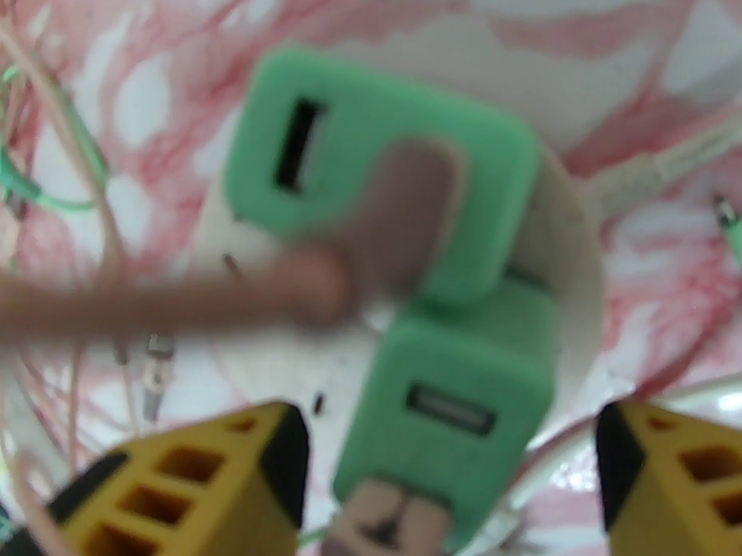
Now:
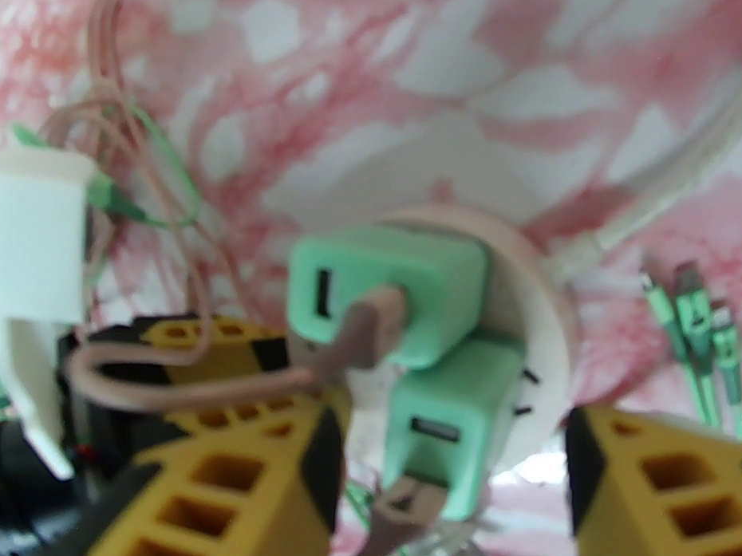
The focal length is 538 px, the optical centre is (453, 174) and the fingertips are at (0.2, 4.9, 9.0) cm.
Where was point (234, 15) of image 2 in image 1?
out of view
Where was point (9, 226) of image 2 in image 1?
out of view
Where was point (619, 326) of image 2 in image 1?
[690, 277]
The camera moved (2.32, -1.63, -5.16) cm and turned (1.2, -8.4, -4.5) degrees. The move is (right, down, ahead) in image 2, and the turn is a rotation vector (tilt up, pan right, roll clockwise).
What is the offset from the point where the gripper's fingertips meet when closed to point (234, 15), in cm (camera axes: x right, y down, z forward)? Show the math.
In image 1: out of view, so can't triangulate
Depth ≈ 21.5 cm
Right of the camera ≈ -9.7 cm
Down from the camera ≈ -7.0 cm
Offset = (right, down, depth) − fingertips = (-9.7, -7.0, 21.5) − (0.2, 4.9, 9.0) = (-9.9, -11.9, 12.5) cm
Between the fingers? no
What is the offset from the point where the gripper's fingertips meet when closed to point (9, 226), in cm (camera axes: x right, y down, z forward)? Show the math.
In image 1: out of view, so can't triangulate
Depth ≈ 9.3 cm
Right of the camera ≈ -10.8 cm
Down from the camera ≈ 1.3 cm
Offset = (right, down, depth) − fingertips = (-10.8, 1.3, 9.3) − (0.2, 4.9, 9.0) = (-11.0, -3.6, 0.3) cm
Between the fingers? no
